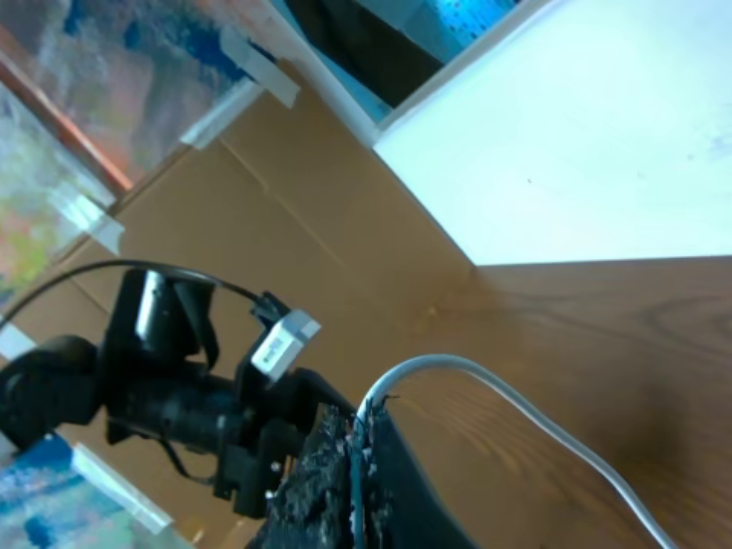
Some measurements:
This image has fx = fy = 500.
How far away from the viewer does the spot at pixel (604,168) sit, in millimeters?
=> The depth is 627 millimeters.
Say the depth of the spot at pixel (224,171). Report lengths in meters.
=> The spot at pixel (224,171) sits about 0.947 meters away.
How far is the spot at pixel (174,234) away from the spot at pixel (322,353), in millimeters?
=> 370 millimeters
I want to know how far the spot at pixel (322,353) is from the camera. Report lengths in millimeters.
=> Looks like 1001 millimeters.
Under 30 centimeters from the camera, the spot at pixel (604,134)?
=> no
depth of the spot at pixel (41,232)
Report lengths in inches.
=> 33.5 inches or so.
